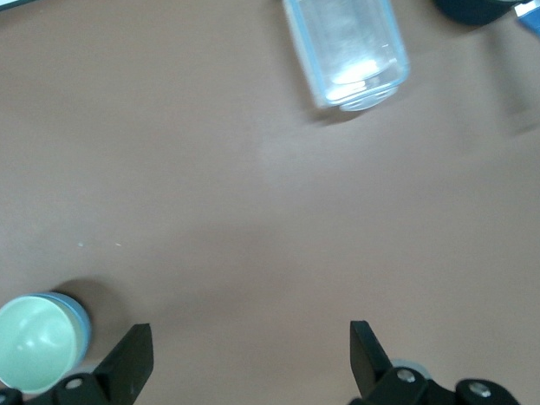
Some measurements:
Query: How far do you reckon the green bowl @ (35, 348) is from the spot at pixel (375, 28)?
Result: About 69.9 cm.
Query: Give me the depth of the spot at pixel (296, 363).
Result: That's 56.1 cm.
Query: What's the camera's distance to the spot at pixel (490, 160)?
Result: 54.7 cm from the camera.
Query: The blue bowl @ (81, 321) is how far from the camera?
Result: 50.4 cm or so.
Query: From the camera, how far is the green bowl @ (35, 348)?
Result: About 51.1 cm from the camera.
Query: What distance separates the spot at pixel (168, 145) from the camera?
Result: That's 53.0 cm.
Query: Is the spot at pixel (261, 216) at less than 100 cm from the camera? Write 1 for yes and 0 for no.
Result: 1
